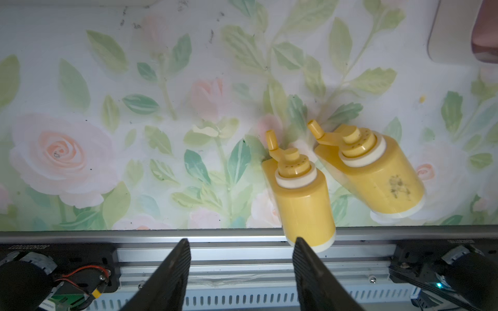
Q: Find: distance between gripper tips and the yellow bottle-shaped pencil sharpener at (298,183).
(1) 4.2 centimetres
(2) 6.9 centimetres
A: 2
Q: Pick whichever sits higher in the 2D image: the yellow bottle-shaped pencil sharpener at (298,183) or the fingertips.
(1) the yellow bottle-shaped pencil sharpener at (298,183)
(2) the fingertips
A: 1
